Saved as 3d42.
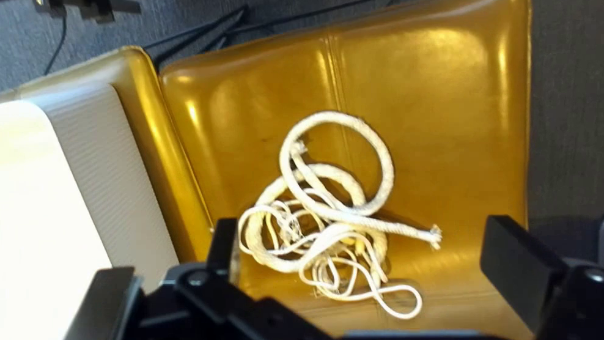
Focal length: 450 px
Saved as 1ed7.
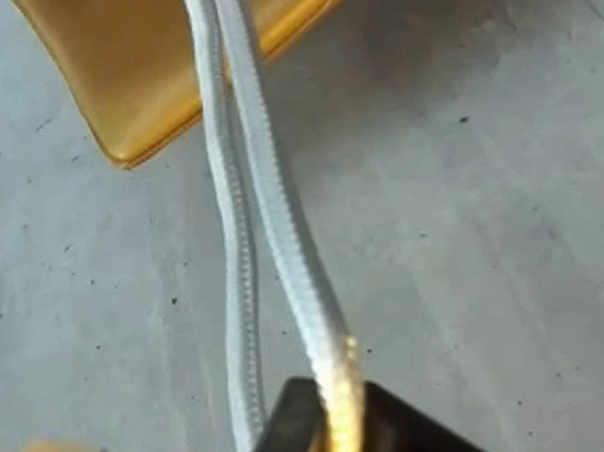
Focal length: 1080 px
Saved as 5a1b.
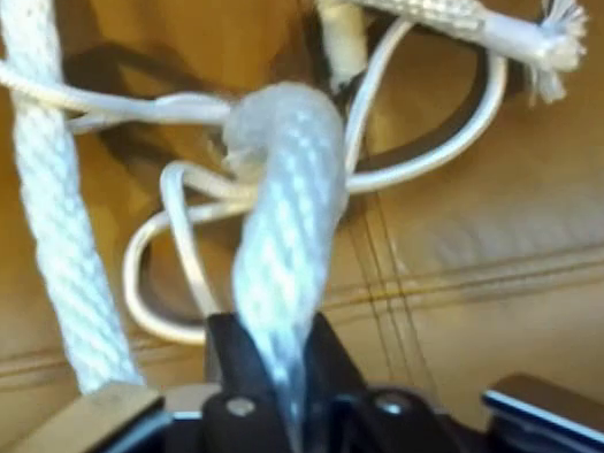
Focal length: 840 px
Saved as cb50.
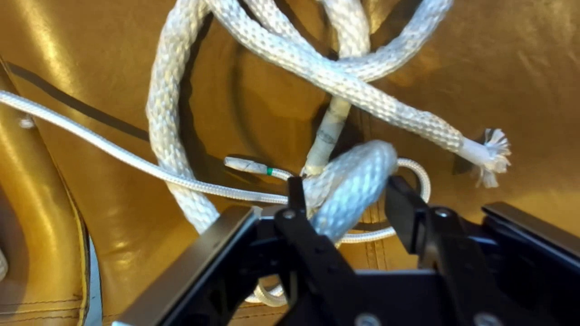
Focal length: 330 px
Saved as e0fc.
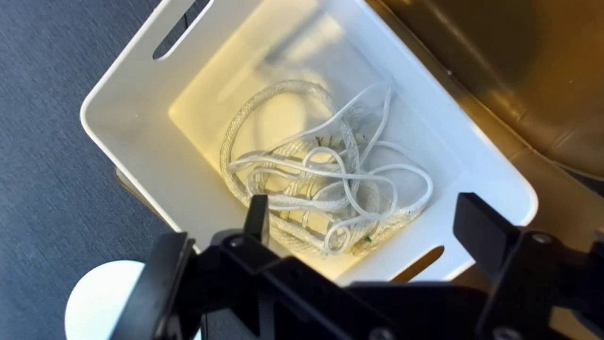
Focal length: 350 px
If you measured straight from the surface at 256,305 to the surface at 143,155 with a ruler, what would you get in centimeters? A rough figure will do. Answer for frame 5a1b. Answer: 16 cm.
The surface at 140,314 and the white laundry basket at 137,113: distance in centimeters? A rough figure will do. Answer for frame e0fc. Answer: 41 cm.
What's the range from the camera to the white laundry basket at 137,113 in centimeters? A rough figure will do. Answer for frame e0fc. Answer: 44 cm.
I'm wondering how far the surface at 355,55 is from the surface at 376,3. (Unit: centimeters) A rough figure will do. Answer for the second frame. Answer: 5 cm.
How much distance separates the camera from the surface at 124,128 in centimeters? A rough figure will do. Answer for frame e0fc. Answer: 41 cm.
